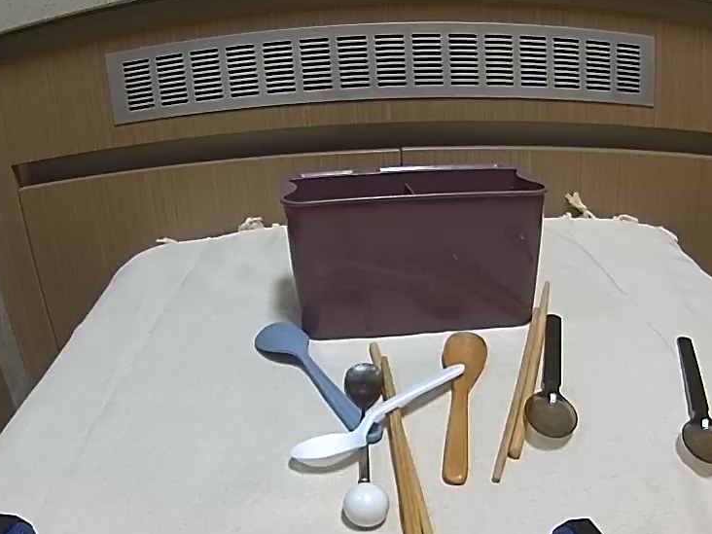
With x increasing to the right across the image, is the x-coordinate of the white spoon at (331, 446) greater than that of the wooden spoon at (459, 404)?
1: yes
2: no
2
If the white spoon at (331, 446) were pushed sideways until it fit snugly against the wooden spoon at (459, 404), which way would it travel in the photo, right or left?
1: left
2: right
2
